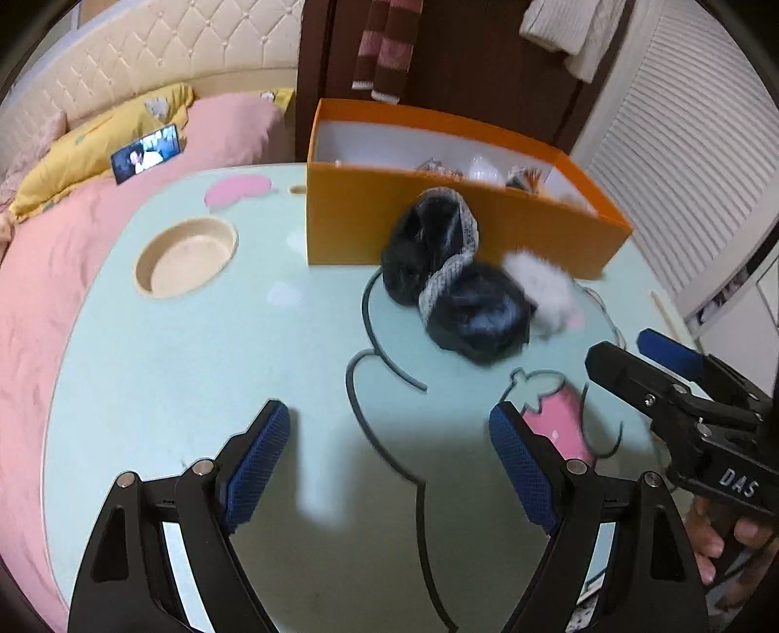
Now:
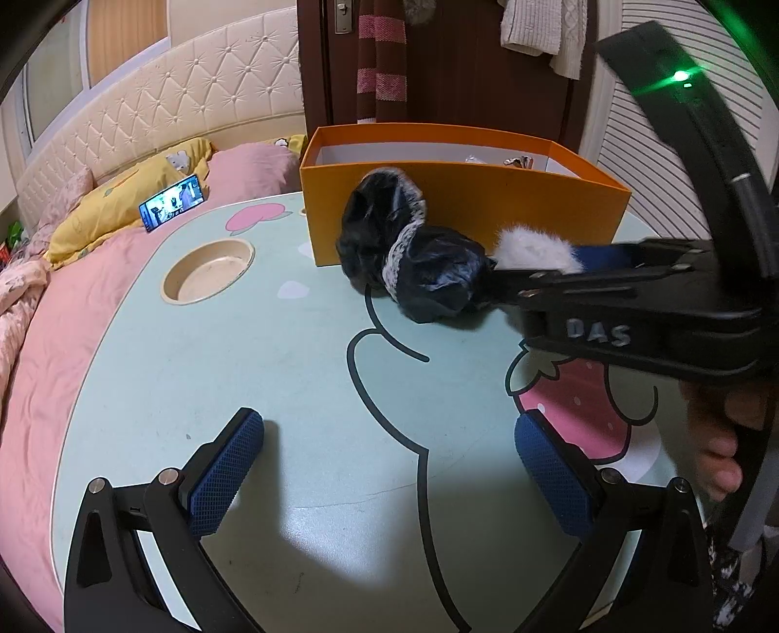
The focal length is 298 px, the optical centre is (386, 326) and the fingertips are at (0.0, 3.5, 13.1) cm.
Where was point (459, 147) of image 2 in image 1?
[468, 143]
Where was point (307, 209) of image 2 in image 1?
[308, 207]
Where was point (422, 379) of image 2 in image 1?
[419, 410]
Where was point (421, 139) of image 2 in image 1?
[433, 131]
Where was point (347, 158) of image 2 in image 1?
[347, 140]
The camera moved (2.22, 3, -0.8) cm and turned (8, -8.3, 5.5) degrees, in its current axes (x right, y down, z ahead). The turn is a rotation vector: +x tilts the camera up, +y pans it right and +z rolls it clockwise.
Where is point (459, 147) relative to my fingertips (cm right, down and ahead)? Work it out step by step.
In image 1: (468, 143)
Lens distortion: too large to triangulate
Depth ~ 24.4 cm
Right of the camera ~ 7.1 cm
Down from the camera ~ -17.2 cm
Offset = (right, down, depth) - fingertips = (7.1, -17.2, 24.4) - (0.0, 3.5, 13.1) = (7.1, -20.7, 11.3) cm
Between the fingers? no
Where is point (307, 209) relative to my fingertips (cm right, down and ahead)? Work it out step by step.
In image 1: (308, 207)
Lens distortion: small
Without the rotation = (308, 207) rotated by (-8, 8.3, -5.5) degrees = (347, 261)
Parallax in y = 261 - 209 = 52 px
Pixels from centre = 261 - 326 = -65 px
Depth = (focal length * move down - pixels from centre * move ahead) / parallax = (298 * 3 - (-65) * (-0.8)) / 52 = (894 - 52) / 52 = 842 / 52 = 16.2 cm
Right of the camera ~ -4.6 cm
Down from the camera ~ -6.9 cm
Offset = (right, down, depth) - fingertips = (-4.6, -6.9, 16.2) - (0.0, 3.5, 13.1) = (-4.6, -10.4, 3.1) cm
Between the fingers? no
